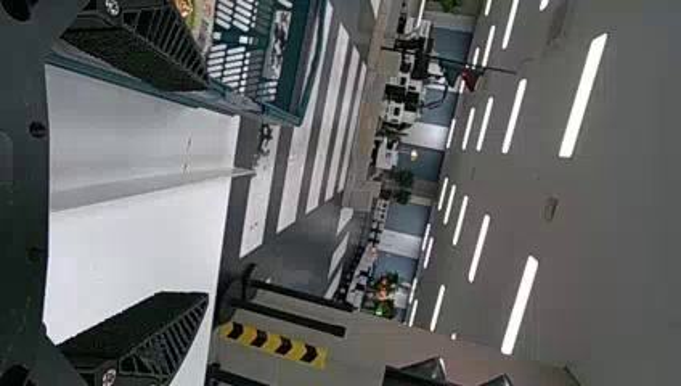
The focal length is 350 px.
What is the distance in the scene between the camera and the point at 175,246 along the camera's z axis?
1.684 ft

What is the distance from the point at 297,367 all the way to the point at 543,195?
3.39 m

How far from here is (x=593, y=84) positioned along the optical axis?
347.5 cm

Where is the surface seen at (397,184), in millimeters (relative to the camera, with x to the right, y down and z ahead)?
(2465, -314, 15156)

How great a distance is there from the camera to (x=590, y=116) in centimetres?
340.8

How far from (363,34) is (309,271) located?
11.958 ft

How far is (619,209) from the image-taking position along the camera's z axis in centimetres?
265.1

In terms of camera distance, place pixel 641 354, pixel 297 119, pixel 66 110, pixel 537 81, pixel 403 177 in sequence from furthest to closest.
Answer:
pixel 403 177, pixel 537 81, pixel 641 354, pixel 297 119, pixel 66 110

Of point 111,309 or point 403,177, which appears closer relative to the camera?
point 111,309

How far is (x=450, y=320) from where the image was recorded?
7124 mm

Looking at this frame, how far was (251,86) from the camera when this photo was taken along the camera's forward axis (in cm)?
45.6

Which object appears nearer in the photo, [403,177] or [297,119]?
[297,119]

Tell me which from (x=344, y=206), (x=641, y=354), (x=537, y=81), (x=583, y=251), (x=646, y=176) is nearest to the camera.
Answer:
(x=641, y=354)

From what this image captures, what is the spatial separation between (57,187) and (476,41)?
1433.2cm

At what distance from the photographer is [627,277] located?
239.7cm

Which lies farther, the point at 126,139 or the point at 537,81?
the point at 537,81

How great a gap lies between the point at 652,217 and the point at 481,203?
485.3cm

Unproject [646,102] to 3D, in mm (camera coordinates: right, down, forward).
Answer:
(2313, -676, 2611)

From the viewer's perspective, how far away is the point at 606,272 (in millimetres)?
2627

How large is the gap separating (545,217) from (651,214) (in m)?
1.57

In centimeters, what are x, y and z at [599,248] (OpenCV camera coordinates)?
(209.0, 46.1, 278.3)

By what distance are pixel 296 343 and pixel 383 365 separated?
2.099ft

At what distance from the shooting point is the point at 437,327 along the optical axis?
8.28m
